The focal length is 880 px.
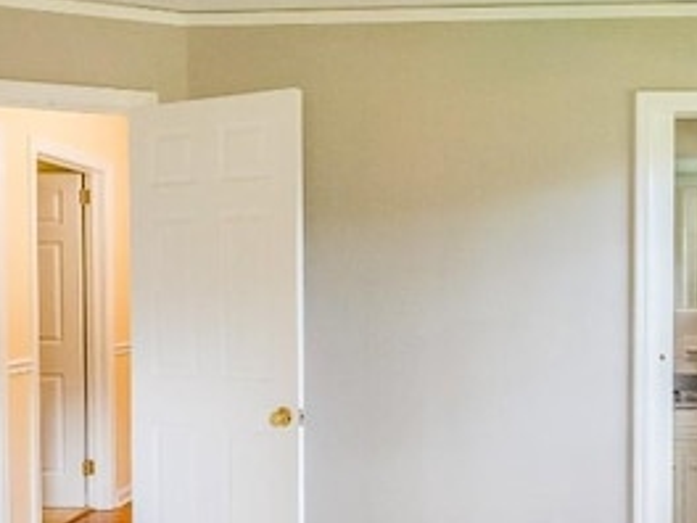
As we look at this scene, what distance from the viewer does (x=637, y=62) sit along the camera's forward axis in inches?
128

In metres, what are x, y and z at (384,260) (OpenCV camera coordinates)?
(0.14, 0.00, 3.37)

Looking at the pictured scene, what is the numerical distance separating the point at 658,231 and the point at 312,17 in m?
1.53

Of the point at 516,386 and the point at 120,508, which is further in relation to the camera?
the point at 120,508

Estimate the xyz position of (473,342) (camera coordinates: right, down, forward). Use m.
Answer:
(0.48, 0.31, 3.30)

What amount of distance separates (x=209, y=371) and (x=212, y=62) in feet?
3.91

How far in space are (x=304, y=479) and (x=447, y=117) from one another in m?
1.46

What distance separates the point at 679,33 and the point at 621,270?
0.90 metres

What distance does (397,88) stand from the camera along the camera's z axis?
11.1 ft

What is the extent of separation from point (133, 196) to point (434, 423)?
141 centimetres

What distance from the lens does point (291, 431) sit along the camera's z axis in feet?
9.74

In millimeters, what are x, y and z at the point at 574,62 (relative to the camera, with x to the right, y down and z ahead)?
(851, -743, 3291)

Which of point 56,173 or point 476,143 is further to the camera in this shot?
point 56,173

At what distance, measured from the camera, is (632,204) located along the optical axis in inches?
126

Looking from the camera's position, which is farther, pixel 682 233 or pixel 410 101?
pixel 682 233

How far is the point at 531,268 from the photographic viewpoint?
3.28 metres

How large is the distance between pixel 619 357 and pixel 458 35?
135 cm

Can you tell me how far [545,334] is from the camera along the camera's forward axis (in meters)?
3.26

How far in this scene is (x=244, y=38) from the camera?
3.50 meters

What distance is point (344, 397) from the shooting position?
337 cm

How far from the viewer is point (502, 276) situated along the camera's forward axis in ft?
10.8
